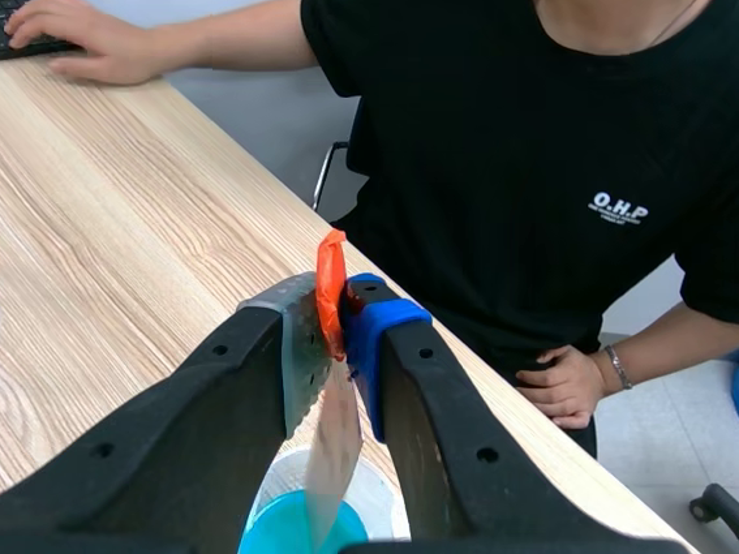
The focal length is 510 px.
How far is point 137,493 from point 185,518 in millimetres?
15

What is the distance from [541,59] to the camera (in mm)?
449

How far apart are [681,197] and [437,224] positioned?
0.25 m

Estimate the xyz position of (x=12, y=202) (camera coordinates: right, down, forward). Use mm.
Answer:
(-321, -67, 465)

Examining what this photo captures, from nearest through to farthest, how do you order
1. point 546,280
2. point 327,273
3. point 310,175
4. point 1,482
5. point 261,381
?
point 261,381 < point 327,273 < point 1,482 < point 546,280 < point 310,175

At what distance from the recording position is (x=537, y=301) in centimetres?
59.3

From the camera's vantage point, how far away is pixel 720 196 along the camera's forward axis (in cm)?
46.1

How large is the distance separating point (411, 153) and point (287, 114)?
383 mm

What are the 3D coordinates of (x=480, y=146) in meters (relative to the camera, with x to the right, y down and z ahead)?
(0.111, -0.131, 0.510)

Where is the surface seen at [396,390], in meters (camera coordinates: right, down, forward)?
(0.005, 0.020, 0.091)

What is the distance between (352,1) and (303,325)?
1.761ft

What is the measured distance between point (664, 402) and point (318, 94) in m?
1.24

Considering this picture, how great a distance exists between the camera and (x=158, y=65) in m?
0.61

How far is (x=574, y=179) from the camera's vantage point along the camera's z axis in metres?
0.48

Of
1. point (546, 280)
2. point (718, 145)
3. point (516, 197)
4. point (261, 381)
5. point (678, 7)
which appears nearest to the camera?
point (261, 381)

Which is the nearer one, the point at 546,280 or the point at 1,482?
the point at 1,482

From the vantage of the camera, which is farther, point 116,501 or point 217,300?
point 217,300

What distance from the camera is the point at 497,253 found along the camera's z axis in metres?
0.57

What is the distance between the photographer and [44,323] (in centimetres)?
39.8

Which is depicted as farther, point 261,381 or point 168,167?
point 168,167

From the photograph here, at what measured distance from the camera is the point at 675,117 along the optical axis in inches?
16.89

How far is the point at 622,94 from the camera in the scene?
0.43 m

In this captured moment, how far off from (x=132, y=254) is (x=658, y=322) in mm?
613
